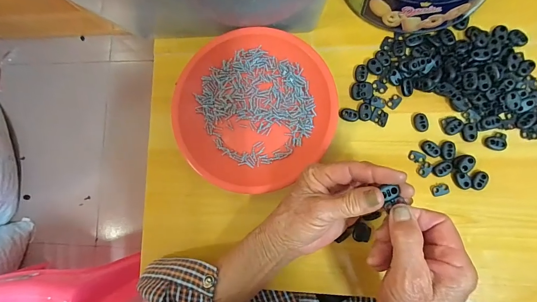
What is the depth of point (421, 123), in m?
0.337
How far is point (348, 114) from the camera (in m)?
0.346
